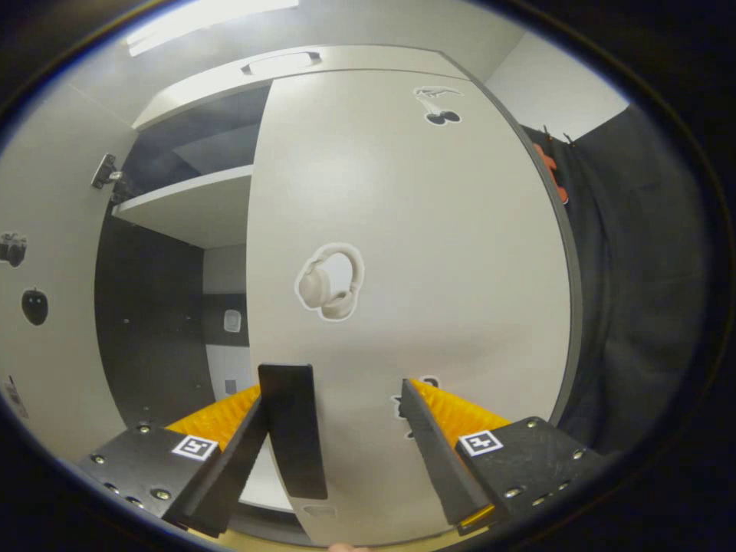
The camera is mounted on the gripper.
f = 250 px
Where along the depth axis is pixel [313, 113], counting from the camera (mm)? Roughly is fine. Say it as you would aloud.
Answer:
One hundred seventy-six millimetres
Tell which is farther away: the shelf at [190, 208] or pixel [425, 238].
Answer:
The shelf at [190, 208]
how far away is pixel [471, 372] from the camera in this shot
I need it in mm. Roughly is fine. Say it as you would aloud.
Answer:
One hundred fifty-five millimetres
Estimate depth: pixel [363, 100]. I need it in mm. Roughly is fine. Say it as you would aloud.
Answer:
One hundred eighty-one millimetres
Need depth of pixel [390, 347] from the camera. I need it in mm. Roughly is fine. Say it as you would aloud.
Answer:
One hundred fifty-five millimetres
What's the distance to pixel [209, 315] from the camera position (mm)? Roughly is fine. Say it as you would aloud.
Answer:
Three hundred ninety millimetres
Tell me if pixel [310, 274] is beyond 300 millimetres from the camera. Answer yes or no.
Answer:
No
